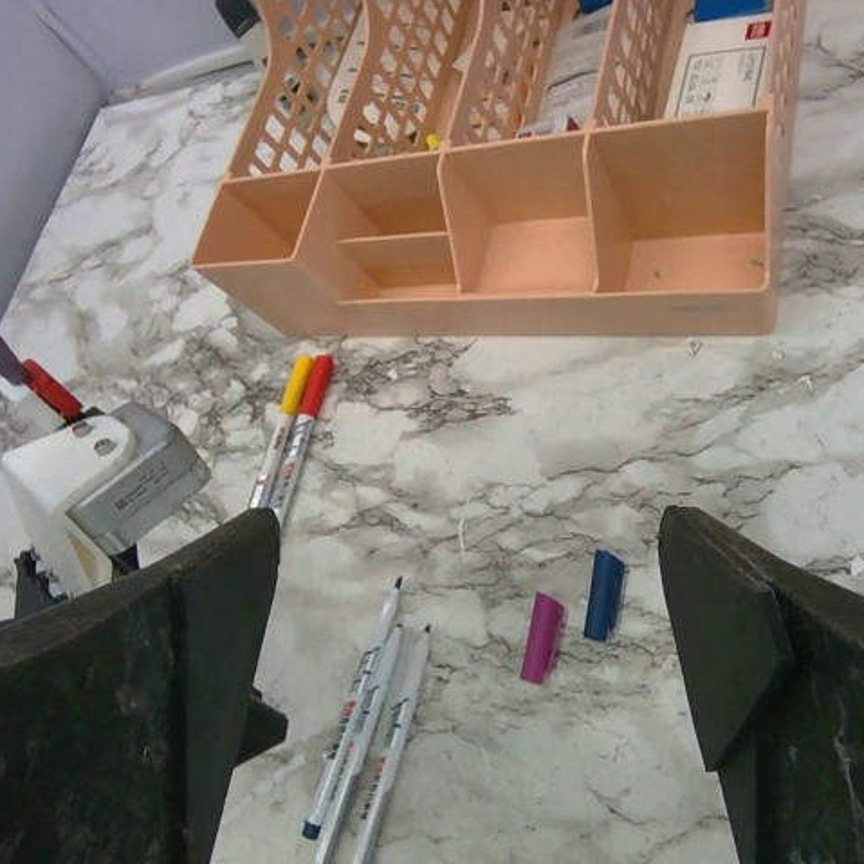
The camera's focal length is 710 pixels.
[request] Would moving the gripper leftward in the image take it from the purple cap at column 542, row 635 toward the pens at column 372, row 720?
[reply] yes
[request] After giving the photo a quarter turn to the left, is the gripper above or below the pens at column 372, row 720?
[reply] above
